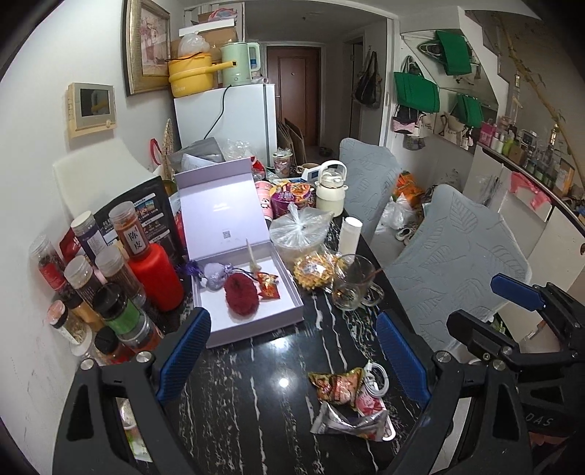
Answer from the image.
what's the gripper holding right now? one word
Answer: Nothing
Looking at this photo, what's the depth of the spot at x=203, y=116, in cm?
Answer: 91.0 centimeters.
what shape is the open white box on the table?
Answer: It's rectangular.
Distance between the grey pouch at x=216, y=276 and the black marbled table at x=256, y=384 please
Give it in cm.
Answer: 27.5 centimeters.
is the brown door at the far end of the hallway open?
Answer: No, it's closed.
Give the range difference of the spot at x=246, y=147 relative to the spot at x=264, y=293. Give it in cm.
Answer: 32.5 centimeters.
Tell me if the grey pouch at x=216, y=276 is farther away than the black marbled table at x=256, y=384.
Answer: Yes.
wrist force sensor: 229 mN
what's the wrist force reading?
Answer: The wrist force sensor reads 229 mN.
